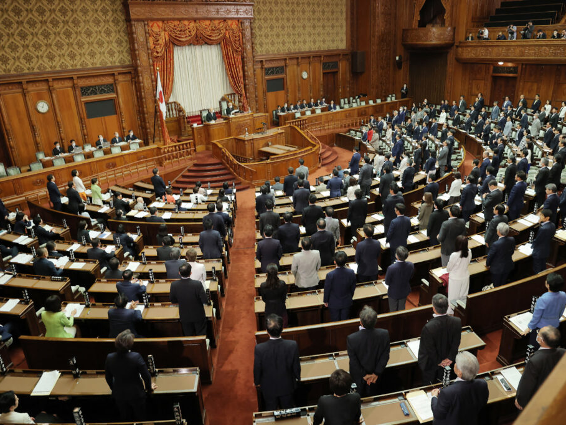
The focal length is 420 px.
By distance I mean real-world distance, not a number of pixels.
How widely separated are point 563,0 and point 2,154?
22.3 metres

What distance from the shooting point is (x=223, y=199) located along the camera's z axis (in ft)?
33.2

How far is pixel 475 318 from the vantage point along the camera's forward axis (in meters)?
5.29

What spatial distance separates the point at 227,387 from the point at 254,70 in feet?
55.0

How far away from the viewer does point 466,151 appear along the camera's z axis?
16.1 meters

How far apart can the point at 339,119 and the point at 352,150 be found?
225 cm

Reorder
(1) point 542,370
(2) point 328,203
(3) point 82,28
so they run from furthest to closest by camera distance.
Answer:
(3) point 82,28, (2) point 328,203, (1) point 542,370

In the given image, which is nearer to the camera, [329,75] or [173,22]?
[173,22]

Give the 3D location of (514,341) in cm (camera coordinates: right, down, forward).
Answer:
(271, 151, 480)

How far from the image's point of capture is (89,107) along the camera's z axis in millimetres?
15327

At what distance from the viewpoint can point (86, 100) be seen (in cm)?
1519

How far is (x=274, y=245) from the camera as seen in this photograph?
233 inches

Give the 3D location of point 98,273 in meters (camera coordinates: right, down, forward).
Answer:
(-3.09, 1.02, 7.04)

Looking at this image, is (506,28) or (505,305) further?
(506,28)

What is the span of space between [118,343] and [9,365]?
3.10m

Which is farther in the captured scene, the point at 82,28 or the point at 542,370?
the point at 82,28

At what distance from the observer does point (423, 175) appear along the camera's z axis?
11.3m

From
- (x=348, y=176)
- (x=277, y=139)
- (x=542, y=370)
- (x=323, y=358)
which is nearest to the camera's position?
(x=542, y=370)

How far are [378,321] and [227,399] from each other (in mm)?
2029

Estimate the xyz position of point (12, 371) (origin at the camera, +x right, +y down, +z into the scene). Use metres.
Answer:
(-2.94, 1.73, 4.58)

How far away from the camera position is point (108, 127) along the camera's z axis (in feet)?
52.1

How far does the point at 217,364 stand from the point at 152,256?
2766 millimetres

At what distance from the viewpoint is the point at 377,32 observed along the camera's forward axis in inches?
859
